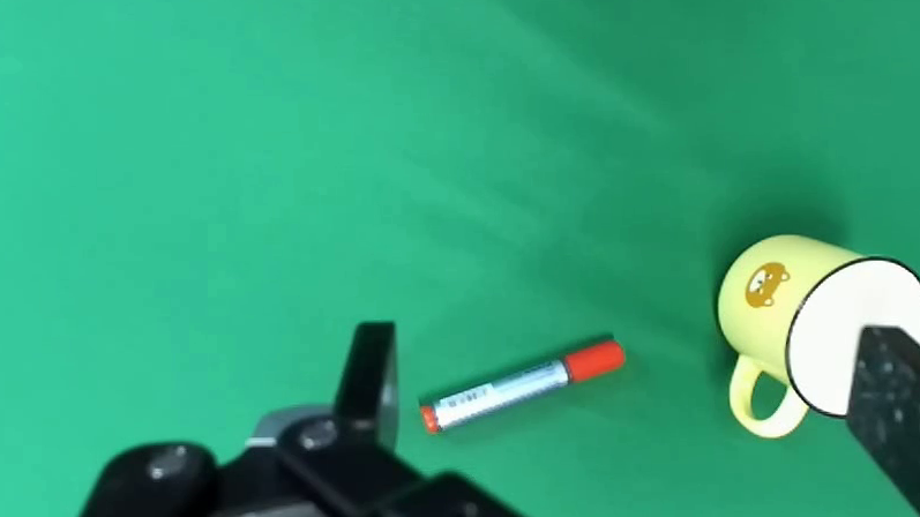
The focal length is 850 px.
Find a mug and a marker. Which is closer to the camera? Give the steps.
Mug: pixel (807, 290), depth ≈ 46.3 cm
Marker: pixel (597, 359), depth ≈ 51.2 cm
Comparison: 46.3 < 51.2
Closer: mug
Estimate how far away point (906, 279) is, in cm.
47.6
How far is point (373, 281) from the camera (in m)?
0.477
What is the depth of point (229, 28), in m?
0.423
